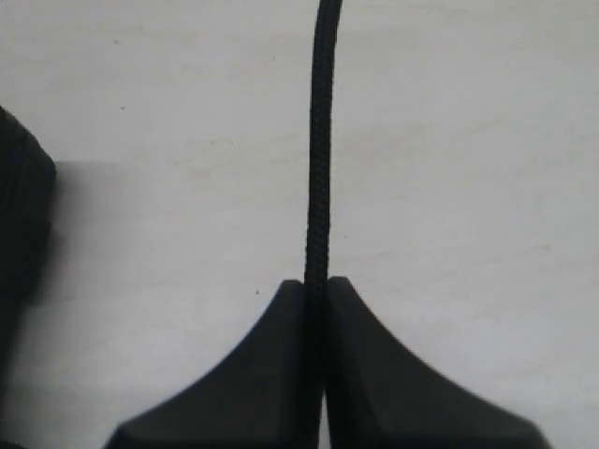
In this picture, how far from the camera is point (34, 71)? 0.230 m.
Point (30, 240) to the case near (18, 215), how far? 0.011 m.
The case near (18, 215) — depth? 0.160 m.
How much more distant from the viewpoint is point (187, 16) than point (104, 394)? 0.078 m.
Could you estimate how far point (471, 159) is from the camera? 0.182 m.
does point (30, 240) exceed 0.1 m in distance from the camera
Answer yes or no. Yes.
